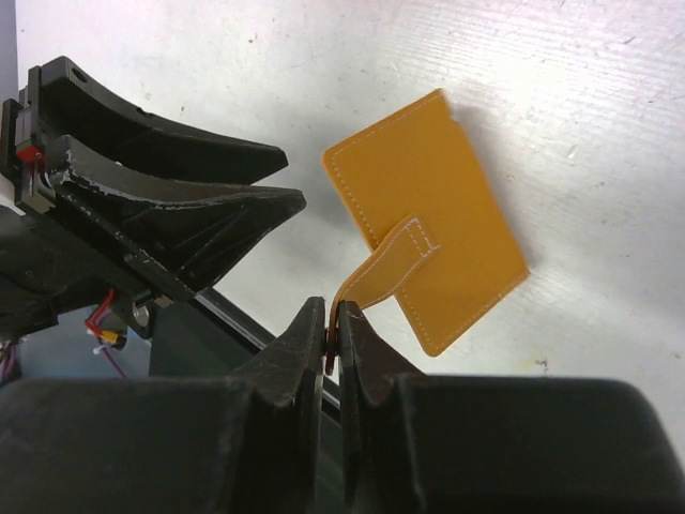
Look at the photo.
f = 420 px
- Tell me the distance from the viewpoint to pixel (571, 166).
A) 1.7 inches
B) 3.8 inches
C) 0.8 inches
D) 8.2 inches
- D
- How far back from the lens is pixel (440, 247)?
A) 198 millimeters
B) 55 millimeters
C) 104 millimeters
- A
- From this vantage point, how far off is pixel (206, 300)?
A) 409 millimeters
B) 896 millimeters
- A
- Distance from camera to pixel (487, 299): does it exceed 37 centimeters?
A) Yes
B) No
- B
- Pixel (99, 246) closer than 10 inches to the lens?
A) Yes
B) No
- A
